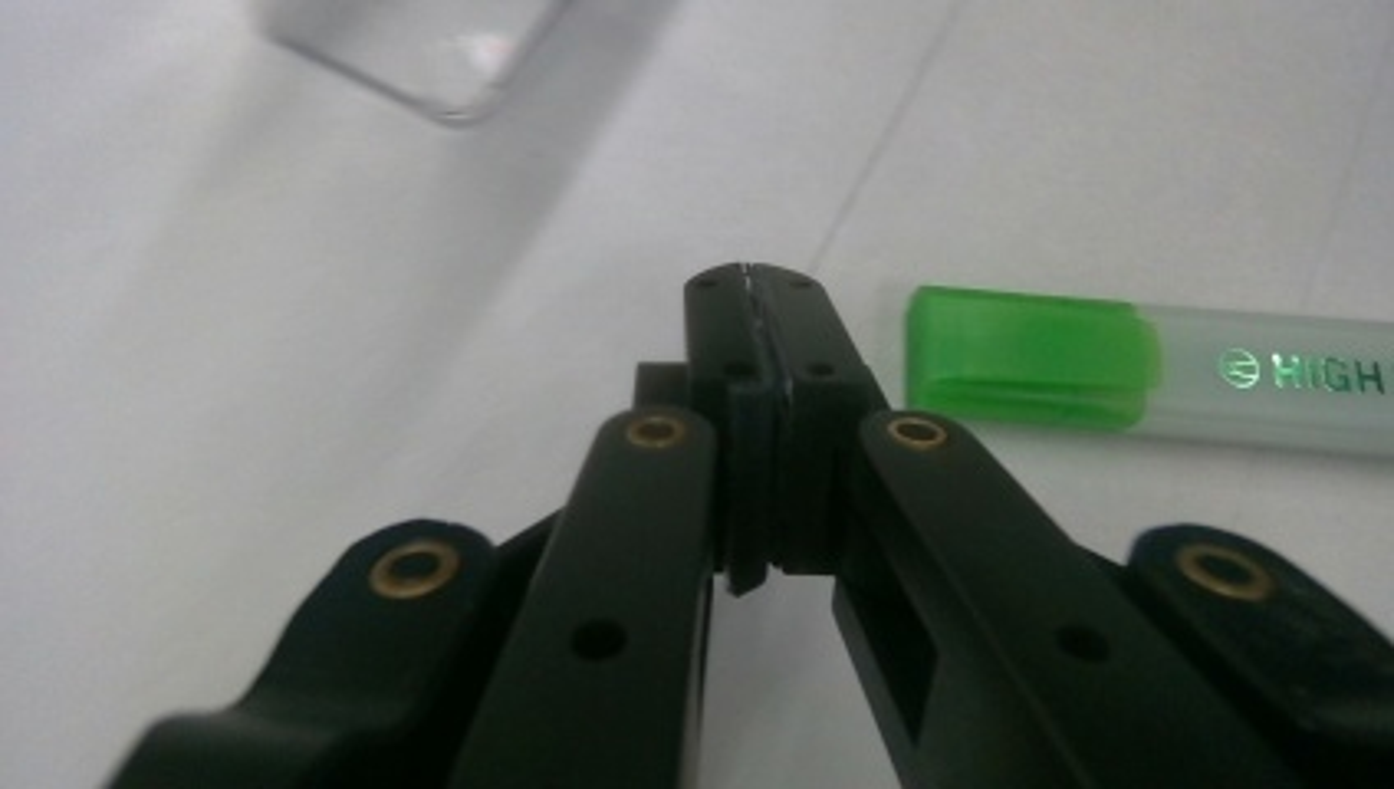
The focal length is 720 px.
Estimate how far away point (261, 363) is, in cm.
13.6
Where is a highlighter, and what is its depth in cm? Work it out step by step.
Position in the image: (1260, 379)
Edges: (1146, 432), (1156, 307)
Span in pixels = √((1156 - 1146)² + (432 - 307)²) = 125 px
Actual span ≈ 2.3 cm
Distance = focal length × actual span / span in pixels = 720 × 2.3 / 125 = 13.2 cm
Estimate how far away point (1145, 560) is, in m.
0.064
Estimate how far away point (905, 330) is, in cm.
13.6
